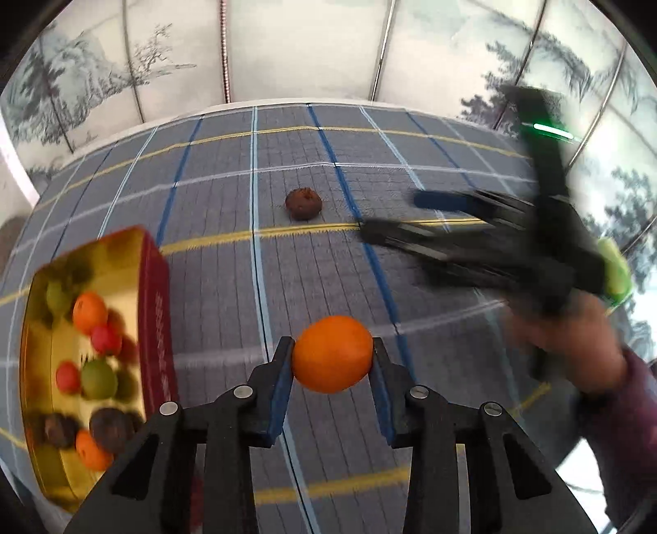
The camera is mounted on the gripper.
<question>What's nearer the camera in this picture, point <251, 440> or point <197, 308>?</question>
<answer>Point <251, 440></answer>
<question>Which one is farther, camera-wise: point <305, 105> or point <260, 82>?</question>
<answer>Point <260, 82></answer>
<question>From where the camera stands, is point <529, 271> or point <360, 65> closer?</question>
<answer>Point <529, 271></answer>
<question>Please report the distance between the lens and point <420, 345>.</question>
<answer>193 millimeters</answer>
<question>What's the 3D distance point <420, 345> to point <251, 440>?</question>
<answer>164 millimeters</answer>
